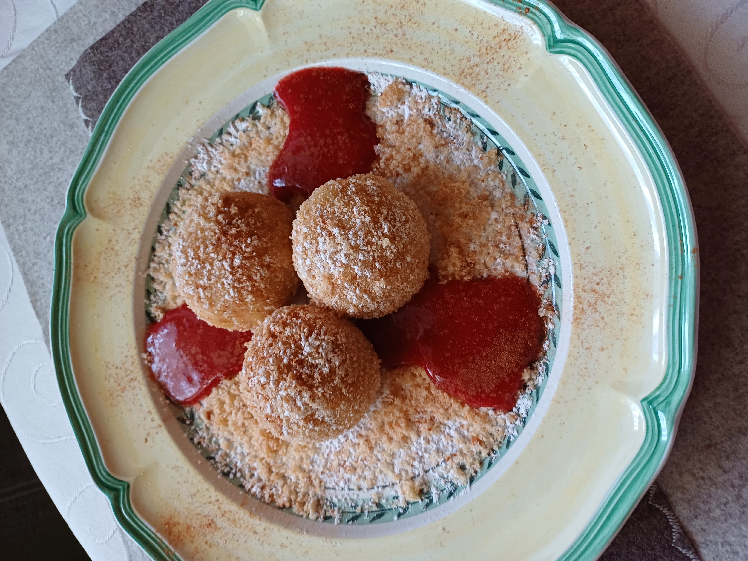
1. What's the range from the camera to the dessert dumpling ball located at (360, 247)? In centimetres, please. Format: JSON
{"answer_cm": 21}
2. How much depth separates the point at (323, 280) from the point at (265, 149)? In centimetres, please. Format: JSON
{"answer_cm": 4}
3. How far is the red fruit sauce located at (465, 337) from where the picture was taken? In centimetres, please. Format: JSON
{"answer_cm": 23}
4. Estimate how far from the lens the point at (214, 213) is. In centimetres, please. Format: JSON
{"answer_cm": 23}
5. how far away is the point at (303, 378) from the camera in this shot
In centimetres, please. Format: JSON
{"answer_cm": 22}
